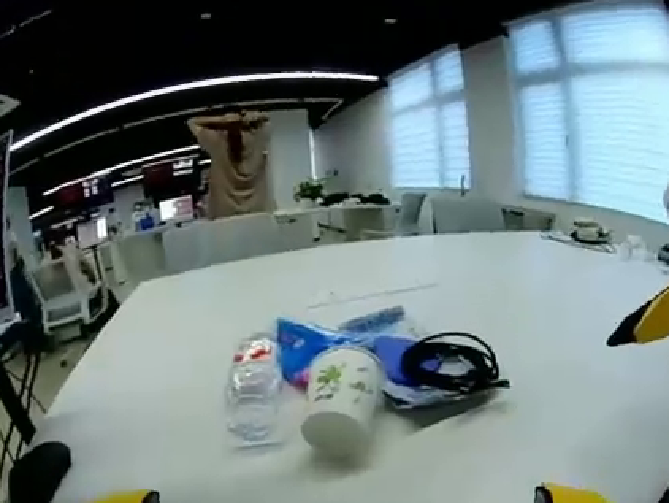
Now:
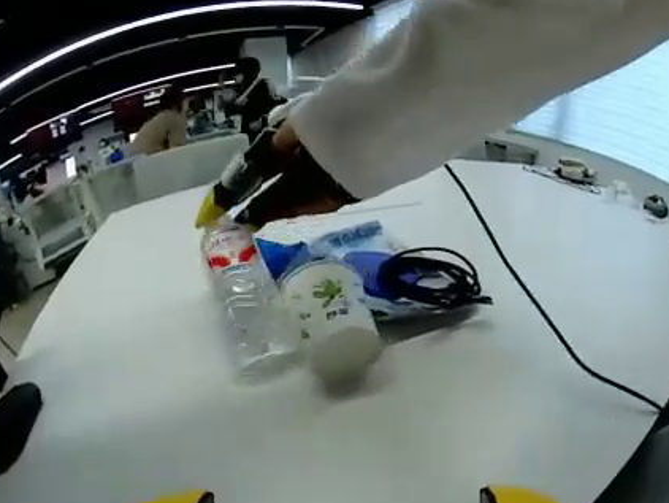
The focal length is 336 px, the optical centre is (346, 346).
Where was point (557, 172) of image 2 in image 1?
[573, 235]
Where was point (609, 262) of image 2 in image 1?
hidden
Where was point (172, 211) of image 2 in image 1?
[204, 285]
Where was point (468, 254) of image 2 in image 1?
[486, 338]
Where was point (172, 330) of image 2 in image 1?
[201, 409]
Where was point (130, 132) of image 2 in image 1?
[160, 199]
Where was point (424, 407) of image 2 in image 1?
[441, 490]
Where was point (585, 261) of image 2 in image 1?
[601, 328]
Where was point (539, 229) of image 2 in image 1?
[556, 300]
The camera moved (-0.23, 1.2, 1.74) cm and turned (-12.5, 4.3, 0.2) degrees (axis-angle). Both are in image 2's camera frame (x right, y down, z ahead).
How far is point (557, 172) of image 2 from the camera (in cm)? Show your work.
Same point in image 1: (573, 235)
Lens distortion: too large to triangulate
Estimated depth ≈ 126.0 cm
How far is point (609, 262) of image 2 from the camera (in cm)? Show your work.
Same point in image 1: hidden, so can't triangulate
Estimated depth ≈ 45.9 cm
